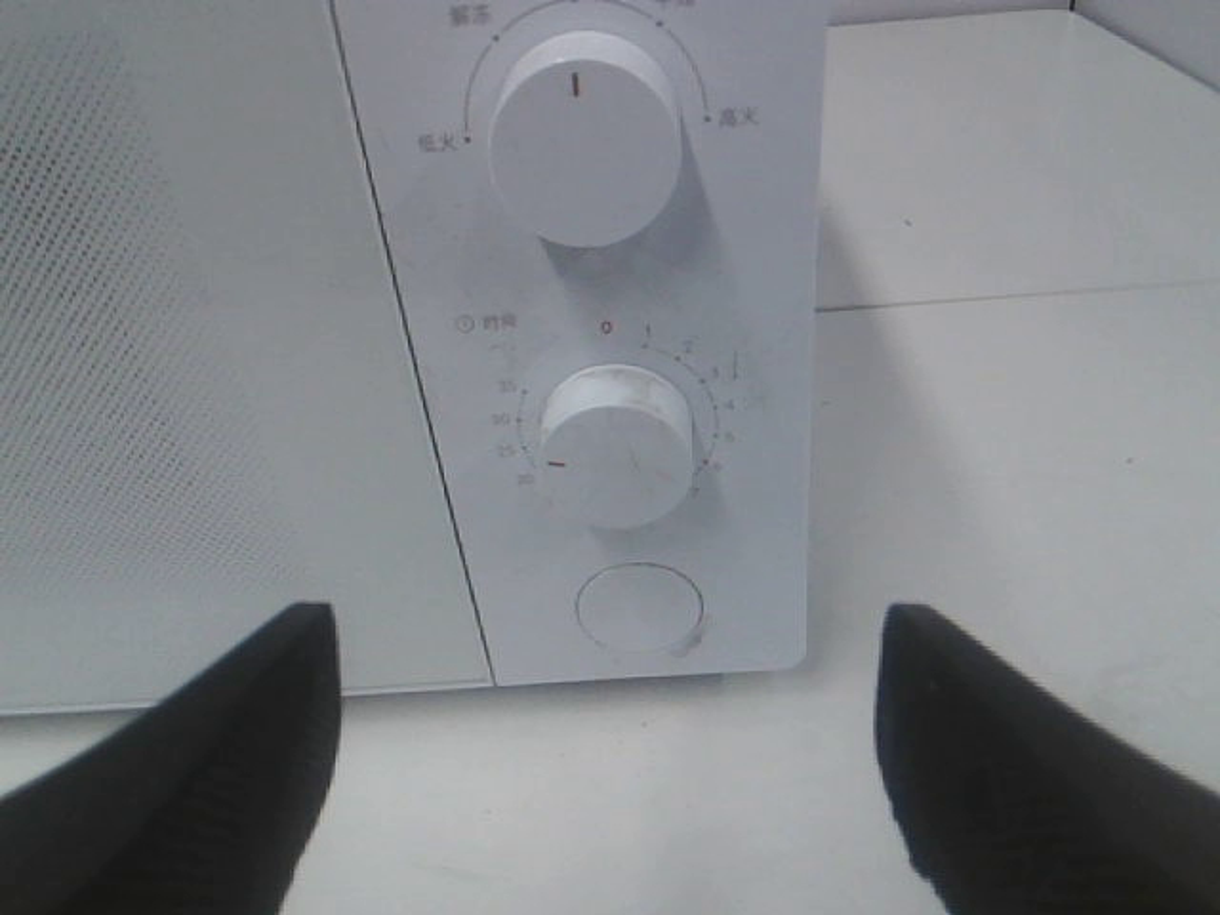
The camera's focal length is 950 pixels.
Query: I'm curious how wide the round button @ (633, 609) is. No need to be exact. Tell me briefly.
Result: To grasp the round button @ (633, 609), the gripper must open about 3 cm.
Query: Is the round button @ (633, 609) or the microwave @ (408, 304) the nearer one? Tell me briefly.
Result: Of the round button @ (633, 609) and the microwave @ (408, 304), nearest the camera position is the microwave.
